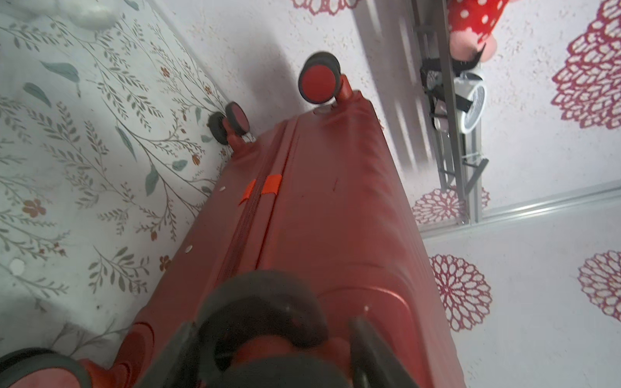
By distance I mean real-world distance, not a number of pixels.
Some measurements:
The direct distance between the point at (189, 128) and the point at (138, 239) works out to 173 millimetres.
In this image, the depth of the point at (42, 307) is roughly 167 millimetres.
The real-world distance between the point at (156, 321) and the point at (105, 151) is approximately 160 millimetres.
